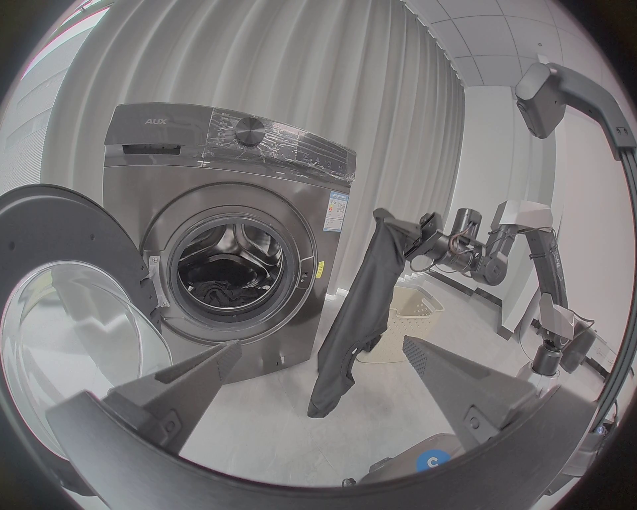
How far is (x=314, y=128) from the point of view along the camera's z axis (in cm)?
74.4

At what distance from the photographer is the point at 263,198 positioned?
0.362 m

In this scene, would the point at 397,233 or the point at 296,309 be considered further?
the point at 296,309

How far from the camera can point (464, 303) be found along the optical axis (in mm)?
1543

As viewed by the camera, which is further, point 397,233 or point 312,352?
point 312,352

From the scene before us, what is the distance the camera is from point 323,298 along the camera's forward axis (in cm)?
58.3

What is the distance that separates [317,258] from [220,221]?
0.277 m

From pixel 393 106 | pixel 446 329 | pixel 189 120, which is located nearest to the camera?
pixel 189 120

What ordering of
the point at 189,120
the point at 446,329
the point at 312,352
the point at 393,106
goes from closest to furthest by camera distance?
the point at 189,120, the point at 312,352, the point at 393,106, the point at 446,329

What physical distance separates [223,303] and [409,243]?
0.565 metres

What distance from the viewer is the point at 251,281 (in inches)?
29.78

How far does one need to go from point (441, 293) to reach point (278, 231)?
2074 millimetres

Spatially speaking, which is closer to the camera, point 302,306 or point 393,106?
point 302,306

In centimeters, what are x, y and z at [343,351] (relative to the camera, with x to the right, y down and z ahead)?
(5.4, 20.6, 33.6)

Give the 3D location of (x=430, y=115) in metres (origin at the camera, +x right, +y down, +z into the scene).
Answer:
(1.008, -1.248, 1.097)

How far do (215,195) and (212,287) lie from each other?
0.326m

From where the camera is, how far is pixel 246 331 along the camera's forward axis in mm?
472

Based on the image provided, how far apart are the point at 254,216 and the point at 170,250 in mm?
199

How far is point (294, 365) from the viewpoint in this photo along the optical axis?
655 mm

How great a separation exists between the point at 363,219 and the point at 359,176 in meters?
0.299

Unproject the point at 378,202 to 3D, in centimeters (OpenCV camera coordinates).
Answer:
(42.7, -37.0, 115.8)

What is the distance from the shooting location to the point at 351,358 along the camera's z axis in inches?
13.57

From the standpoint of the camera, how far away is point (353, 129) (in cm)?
87.1
